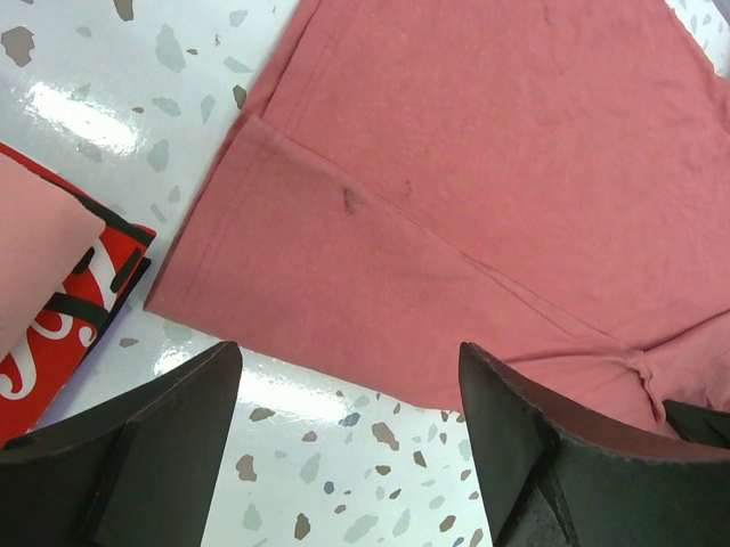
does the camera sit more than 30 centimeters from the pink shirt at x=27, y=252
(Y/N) N
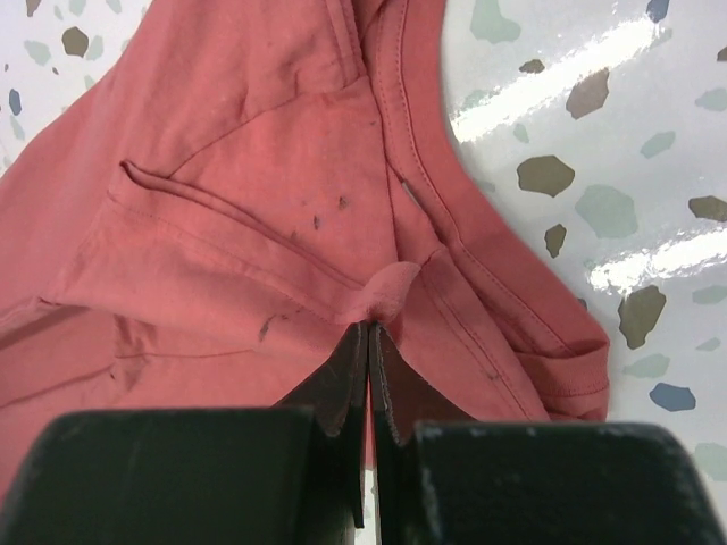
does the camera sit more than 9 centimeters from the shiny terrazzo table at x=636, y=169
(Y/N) Y
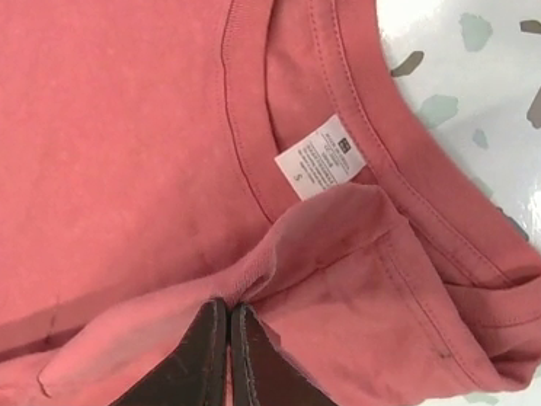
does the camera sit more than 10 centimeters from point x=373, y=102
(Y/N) Y
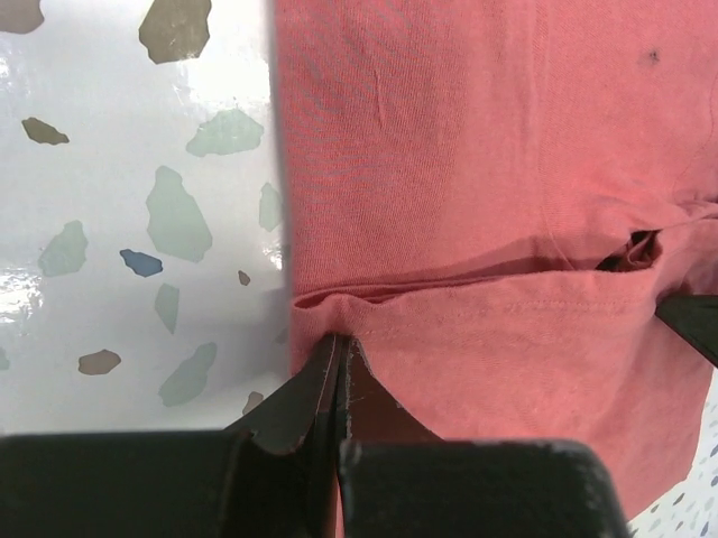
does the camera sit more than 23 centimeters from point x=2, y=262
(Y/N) N
